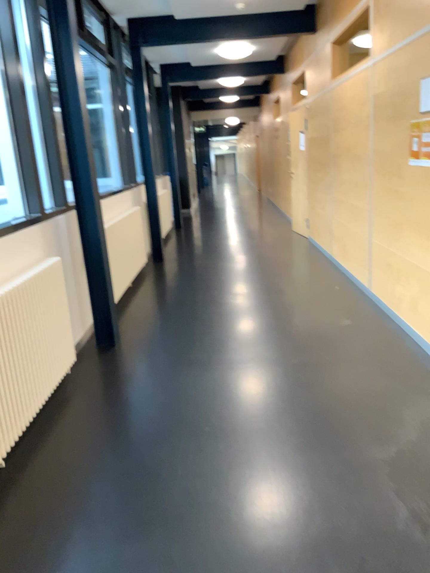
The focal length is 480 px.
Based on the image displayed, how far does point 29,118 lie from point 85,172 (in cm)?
50

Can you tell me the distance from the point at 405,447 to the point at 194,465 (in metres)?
1.02

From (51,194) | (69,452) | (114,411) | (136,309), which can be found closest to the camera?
(69,452)

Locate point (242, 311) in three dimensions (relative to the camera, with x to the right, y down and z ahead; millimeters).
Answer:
(253, 281, 4348)

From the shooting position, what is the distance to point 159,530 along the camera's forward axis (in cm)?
190

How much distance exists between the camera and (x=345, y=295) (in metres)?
4.57

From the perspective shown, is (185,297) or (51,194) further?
(185,297)

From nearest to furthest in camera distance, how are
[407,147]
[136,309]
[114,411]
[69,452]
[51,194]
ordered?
[69,452], [114,411], [407,147], [51,194], [136,309]

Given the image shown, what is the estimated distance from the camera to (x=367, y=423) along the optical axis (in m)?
2.52

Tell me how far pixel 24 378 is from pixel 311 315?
2.45 metres

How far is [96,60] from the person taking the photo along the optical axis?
11.4 ft

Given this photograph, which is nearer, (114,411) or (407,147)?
(114,411)

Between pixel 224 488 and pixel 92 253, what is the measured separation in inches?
85.9

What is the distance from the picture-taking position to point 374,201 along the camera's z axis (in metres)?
3.99

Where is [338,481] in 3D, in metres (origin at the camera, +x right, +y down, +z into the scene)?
(0.54, 0.88, 2.09)

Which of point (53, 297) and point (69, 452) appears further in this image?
point (53, 297)

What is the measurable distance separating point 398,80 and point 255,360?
2.27m

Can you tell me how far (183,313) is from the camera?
4.47 metres

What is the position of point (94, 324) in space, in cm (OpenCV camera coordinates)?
(-96, 35, 382)

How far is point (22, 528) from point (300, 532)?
1.11 meters

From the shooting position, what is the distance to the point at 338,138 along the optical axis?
500cm

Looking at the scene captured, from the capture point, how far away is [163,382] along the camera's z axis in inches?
124

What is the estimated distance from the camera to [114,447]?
247cm
